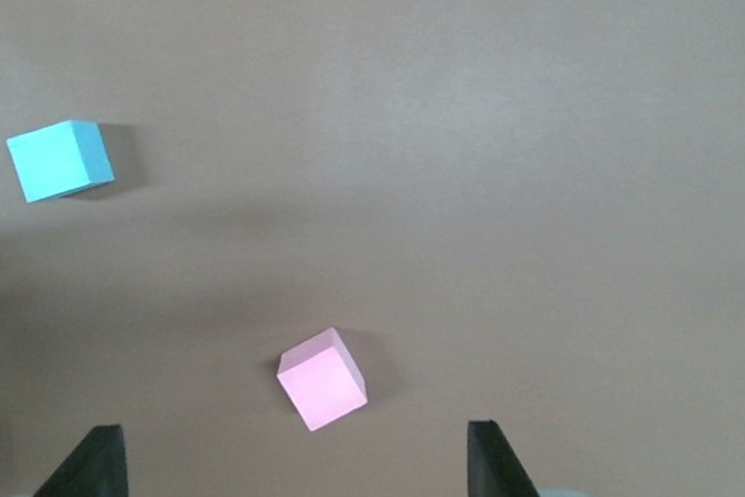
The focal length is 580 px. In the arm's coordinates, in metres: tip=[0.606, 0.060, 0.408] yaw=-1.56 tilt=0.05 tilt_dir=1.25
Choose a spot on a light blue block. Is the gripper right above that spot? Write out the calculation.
Light blue block: pixel (59, 159)
Where the gripper would land: (342, 237)
Gap right in the image ≈ -0.246 m
Gap up in the image ≈ 0.080 m
Image right, in the arm's axes = (cos(yaw), sin(yaw)) = (cos(-1.56), sin(-1.56)) = (0.011, -1.000)
Image up, in the arm's axes = (-sin(yaw), cos(yaw)) = (1.000, 0.011)
Move = gap right × image right + gap up × image up = -0.246 × (0.011, -1.000) + 0.080 × (1.000, 0.011) = (0.077, 0.247) m
New position = tip + move = (0.606, 0.060) + (0.077, 0.247) = (0.683, 0.307) m
Distance to move = √(0.077² + 0.247²) = 0.259 m
Lined up (within 0.02 m)? 0.259 ≥ 0.02, so no
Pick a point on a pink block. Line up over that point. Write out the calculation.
Pink block: pixel (323, 379)
Where the gripper would land: (342, 237)
Gap right in the image ≈ -0.017 m
Gap up in the image ≈ -0.119 m
Image right, in the arm's axes = (cos(yaw), sin(yaw)) = (cos(-1.56), sin(-1.56)) = (0.011, -1.000)
Image up, in the arm's axes = (-sin(yaw), cos(yaw)) = (1.000, 0.011)
Move = gap right × image right + gap up × image up = -0.017 × (0.011, -1.000) + (-0.119) × (1.000, 0.011) = (-0.119, 0.016) m
New position = tip + move = (0.606, 0.060) + (-0.119, 0.016) = (0.487, 0.076) m
Distance to move = √((-0.119)² + 0.016²) = 0.120 m
Lined up before moving (within 0.02 m)? 0.120 ≥ 0.02, so no
